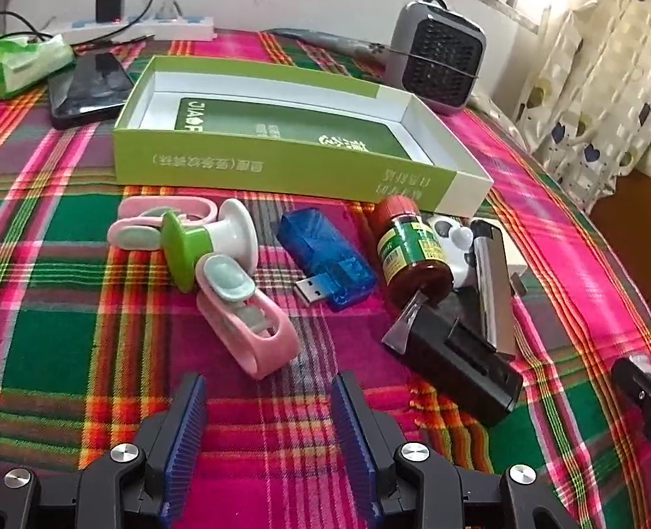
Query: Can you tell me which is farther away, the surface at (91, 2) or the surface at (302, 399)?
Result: the surface at (91, 2)
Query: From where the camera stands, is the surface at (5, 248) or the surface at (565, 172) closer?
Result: the surface at (5, 248)
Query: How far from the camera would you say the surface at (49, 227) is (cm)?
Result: around 14.5 cm
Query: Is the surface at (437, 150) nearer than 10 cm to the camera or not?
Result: no
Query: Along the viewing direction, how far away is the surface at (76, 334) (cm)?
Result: around 11.7 cm
